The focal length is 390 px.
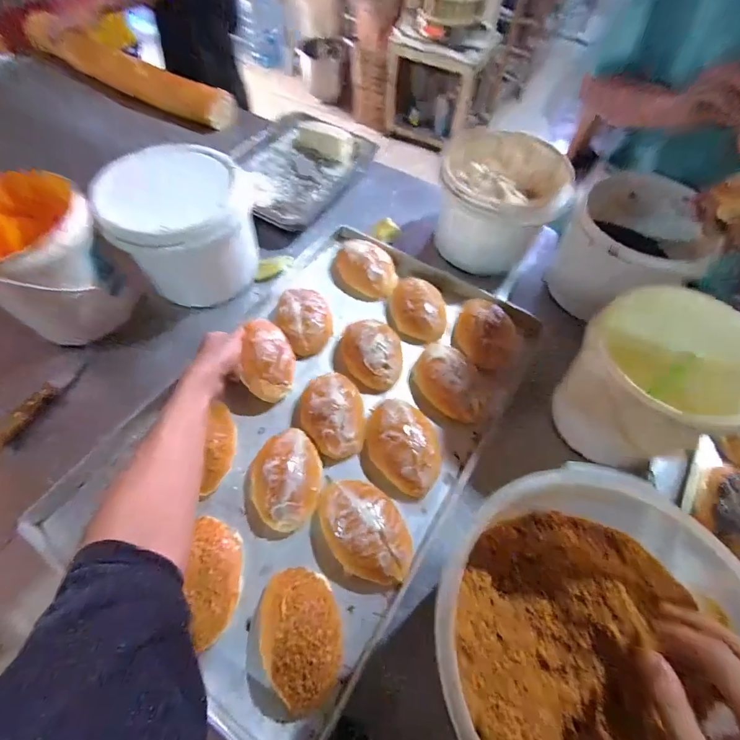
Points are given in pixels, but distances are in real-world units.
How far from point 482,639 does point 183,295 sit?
66.0cm

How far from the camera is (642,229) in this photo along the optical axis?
0.718 metres

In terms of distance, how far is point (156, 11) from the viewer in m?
1.275

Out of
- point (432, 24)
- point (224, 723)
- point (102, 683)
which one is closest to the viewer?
point (102, 683)

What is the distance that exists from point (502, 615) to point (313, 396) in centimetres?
34.8

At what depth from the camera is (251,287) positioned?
28.82 inches

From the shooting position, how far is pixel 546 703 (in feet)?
1.078

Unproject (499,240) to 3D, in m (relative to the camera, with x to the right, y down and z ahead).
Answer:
(0.242, -0.241, 0.735)

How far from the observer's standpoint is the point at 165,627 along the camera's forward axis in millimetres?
295

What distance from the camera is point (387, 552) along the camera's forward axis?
18.74 inches

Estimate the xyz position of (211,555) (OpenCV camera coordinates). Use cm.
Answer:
(-18.6, 21.7, 46.2)

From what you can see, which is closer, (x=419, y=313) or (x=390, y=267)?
(x=419, y=313)

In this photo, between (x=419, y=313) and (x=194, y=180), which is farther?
(x=194, y=180)

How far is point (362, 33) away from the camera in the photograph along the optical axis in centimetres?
217.9

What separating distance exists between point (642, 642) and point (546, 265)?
0.626 m

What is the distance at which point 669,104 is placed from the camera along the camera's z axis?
2.124 feet

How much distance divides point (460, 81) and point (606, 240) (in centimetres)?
203.4

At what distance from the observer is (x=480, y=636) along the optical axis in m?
0.353

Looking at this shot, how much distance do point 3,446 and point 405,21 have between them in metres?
2.499

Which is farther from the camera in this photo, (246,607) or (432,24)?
(432,24)

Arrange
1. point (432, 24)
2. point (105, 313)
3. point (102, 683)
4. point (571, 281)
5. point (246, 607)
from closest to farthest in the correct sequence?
point (102, 683) → point (246, 607) → point (105, 313) → point (571, 281) → point (432, 24)

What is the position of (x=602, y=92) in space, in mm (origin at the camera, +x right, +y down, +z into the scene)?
(435, -521, 740)

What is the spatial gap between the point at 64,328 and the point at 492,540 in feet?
2.213
